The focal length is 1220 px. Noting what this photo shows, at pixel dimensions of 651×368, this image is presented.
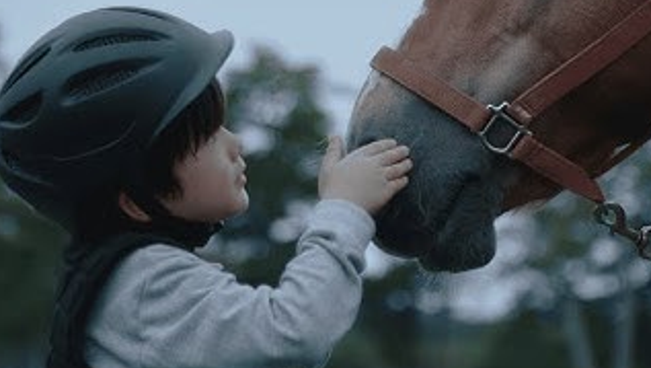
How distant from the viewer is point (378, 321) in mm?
50368

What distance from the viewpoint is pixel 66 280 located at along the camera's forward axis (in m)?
2.21

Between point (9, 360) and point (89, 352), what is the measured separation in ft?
154

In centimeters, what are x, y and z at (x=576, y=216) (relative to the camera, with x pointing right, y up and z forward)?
(786, -102, 3833)

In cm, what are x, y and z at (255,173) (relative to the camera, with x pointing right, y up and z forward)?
(-245, 37, 4292)

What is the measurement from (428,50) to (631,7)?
384mm

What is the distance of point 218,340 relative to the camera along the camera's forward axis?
202 cm

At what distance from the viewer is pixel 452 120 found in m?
2.23

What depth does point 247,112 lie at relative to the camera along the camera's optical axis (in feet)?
146

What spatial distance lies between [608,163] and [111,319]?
1022mm

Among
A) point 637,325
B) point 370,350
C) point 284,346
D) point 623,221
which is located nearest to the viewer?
point 284,346

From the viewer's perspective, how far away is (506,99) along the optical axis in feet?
7.36

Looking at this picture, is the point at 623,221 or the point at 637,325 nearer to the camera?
the point at 623,221

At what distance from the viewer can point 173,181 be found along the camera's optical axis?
7.34ft

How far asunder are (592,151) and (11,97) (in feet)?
3.66

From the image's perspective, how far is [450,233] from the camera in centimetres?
224

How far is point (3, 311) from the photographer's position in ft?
140

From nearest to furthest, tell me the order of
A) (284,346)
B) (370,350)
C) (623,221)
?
(284,346) → (623,221) → (370,350)

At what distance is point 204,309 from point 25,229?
42044mm

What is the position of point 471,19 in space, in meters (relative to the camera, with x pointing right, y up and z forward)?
(0.27, 0.31, 2.26)

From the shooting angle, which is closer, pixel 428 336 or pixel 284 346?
pixel 284 346

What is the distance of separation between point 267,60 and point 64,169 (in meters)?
42.8
